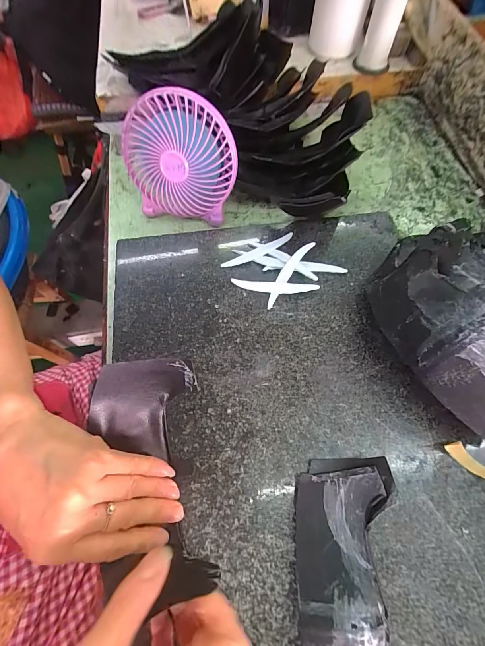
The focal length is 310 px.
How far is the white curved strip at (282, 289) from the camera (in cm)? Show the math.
Endpoints: (231, 281), (319, 288)
True span ≈ 9.6 cm
Apparent span = √((319 - 231)² + (288 - 281)²) = 88 px
Depth = focal length × true span / apparent span = 310 × 9.6 / 88 = 33.8 cm
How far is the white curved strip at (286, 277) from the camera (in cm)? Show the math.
Endpoints: (313, 242), (267, 309)
True span ≈ 8.8 cm
Apparent span = √((313 - 267)² + (309 - 242)²) = 81 px
Depth = focal length × true span / apparent span = 310 × 8.8 / 81 = 33.7 cm
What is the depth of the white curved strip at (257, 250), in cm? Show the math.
Endpoints: (221, 264), (290, 238)
True span ≈ 8.5 cm
Apparent span = √((290 - 221)² + (264 - 238)²) = 74 px
Depth = focal length × true span / apparent span = 310 × 8.5 / 74 = 35.6 cm
